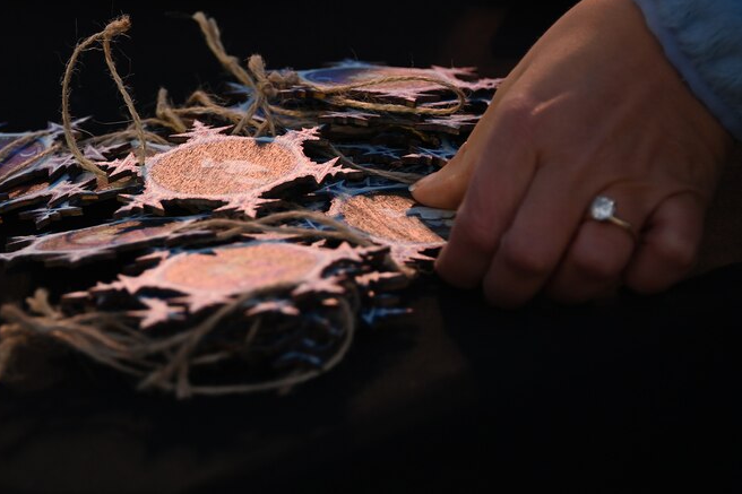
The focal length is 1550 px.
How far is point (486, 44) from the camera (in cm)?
66.6
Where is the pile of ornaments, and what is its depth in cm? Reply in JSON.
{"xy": [210, 225], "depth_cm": 45.8}
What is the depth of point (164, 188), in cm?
48.4
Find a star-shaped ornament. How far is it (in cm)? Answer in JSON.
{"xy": [227, 171], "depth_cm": 49.5}
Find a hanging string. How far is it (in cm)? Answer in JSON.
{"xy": [127, 100], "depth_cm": 50.2}
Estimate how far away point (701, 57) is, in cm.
46.8
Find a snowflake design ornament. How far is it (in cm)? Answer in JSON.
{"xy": [242, 273], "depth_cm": 43.7}
